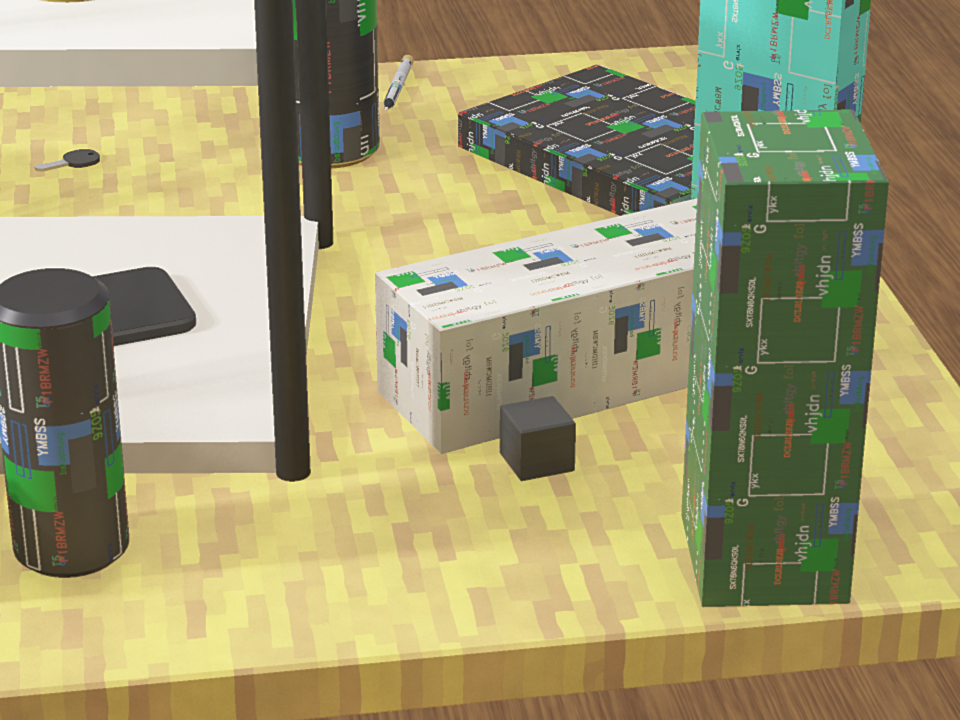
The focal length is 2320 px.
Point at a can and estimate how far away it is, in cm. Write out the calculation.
Position in the image: (61, 423)
Edges: (46, 268), (72, 577)
Apparent size = sqrt((72 - 46)^2 + (577 - 268)^2) = 310 px
True size: about 14.0 cm
Depth = focal length * true size / apparent size = 2320 * 14.0 / 310 = 104.8 cm
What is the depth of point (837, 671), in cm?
220.0
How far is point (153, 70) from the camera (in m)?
1.03
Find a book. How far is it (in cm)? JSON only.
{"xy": [591, 138], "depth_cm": 144.1}
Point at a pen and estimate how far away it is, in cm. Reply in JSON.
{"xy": [398, 82], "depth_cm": 156.7}
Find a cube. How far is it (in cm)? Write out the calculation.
Position in the image: (537, 438)
Edges: (531, 400), (544, 476)
Apparent size = sqrt((544 - 531)^2 + (476 - 400)^2) = 77 px
True size: about 3.8 cm
Depth = focal length * true size / apparent size = 2320 * 3.8 / 77 = 114.5 cm
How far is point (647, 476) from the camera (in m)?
1.13
